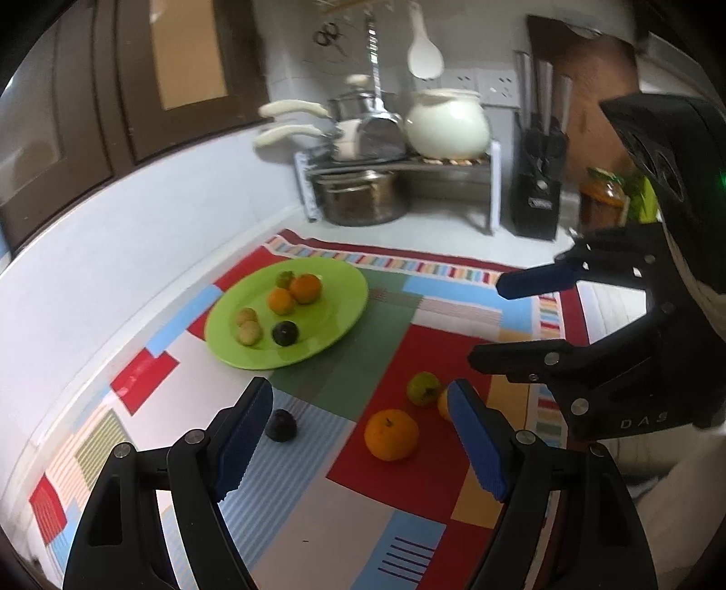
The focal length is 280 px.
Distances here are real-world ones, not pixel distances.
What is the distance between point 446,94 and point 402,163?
15.3 centimetres

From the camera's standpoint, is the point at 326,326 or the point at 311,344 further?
the point at 326,326

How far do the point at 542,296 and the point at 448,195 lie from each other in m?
0.413

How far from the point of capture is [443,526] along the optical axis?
144mm

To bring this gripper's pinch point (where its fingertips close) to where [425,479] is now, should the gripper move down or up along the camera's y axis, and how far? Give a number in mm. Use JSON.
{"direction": "down", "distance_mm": 93}

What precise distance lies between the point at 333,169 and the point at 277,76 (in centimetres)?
29.4

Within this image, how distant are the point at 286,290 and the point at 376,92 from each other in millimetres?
401

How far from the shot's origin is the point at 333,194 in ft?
1.702

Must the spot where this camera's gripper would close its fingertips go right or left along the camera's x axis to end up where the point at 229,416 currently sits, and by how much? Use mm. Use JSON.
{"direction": "left", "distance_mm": 44}

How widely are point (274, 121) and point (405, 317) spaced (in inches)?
22.28

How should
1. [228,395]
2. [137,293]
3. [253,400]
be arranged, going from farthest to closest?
[137,293], [228,395], [253,400]

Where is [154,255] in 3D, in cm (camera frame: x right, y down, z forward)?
(-30.8, -7.9, 33.1)

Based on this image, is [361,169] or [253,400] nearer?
[253,400]

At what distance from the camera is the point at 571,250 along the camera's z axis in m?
0.128

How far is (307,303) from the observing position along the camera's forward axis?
1.173 ft

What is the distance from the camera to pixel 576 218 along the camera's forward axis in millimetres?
480

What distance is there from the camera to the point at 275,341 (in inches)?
11.55

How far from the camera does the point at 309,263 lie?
0.422 meters

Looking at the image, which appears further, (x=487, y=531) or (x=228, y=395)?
(x=228, y=395)

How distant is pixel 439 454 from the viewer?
190 mm

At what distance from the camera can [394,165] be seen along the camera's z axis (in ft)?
1.462

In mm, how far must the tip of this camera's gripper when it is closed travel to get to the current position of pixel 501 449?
77

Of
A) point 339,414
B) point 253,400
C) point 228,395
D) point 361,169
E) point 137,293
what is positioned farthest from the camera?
point 361,169

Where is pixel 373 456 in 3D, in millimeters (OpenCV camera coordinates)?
(11, 117, 198)

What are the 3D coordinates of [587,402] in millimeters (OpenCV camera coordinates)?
(76, 32, 66)

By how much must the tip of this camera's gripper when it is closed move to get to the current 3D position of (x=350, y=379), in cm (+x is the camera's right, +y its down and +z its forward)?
(-0.9, 3.4, 13.3)

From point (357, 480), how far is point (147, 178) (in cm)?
45.5
